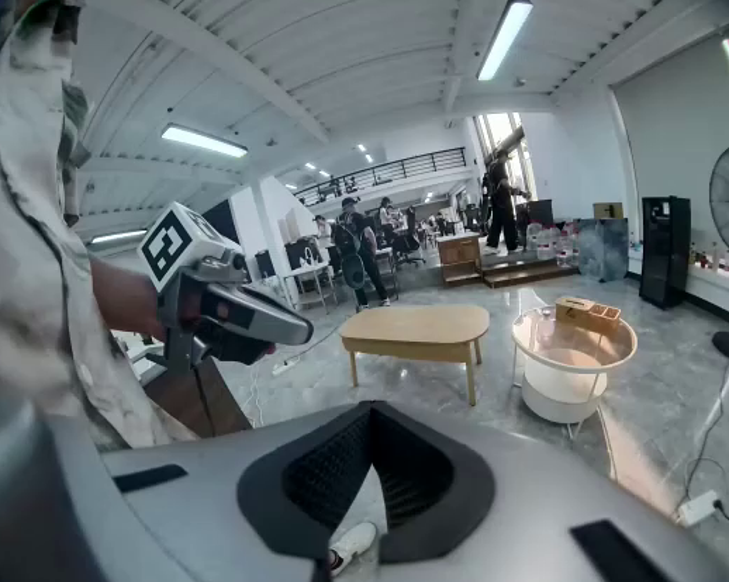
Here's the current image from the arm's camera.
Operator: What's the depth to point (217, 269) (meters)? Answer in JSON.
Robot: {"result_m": 0.201}
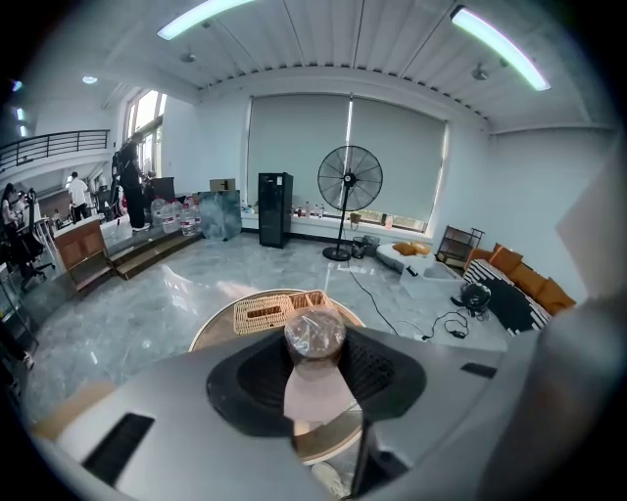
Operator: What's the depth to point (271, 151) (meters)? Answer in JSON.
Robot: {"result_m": 2.327}
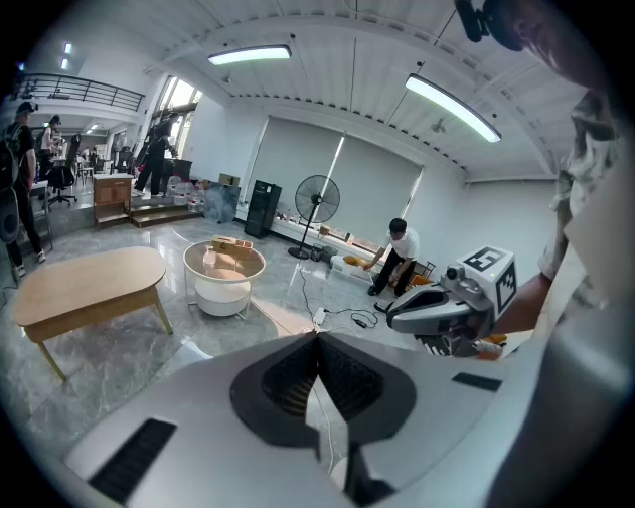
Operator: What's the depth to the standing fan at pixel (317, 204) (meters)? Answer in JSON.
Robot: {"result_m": 2.567}
